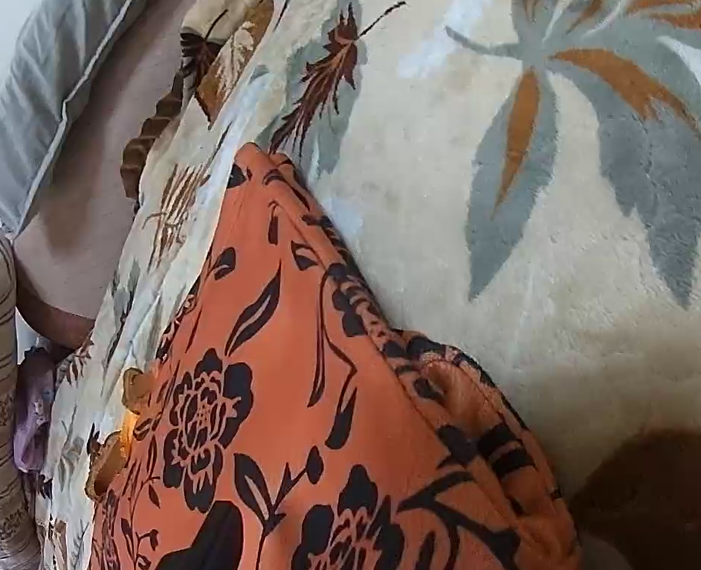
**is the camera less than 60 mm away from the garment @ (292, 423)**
No.

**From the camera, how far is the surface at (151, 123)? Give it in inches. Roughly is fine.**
20 in.

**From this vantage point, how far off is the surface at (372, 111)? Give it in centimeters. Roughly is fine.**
21 cm.

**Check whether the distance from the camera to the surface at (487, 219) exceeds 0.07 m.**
Yes.

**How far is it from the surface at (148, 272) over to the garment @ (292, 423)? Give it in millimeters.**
344 mm.

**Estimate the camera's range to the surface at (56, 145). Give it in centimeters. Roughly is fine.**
48 cm.

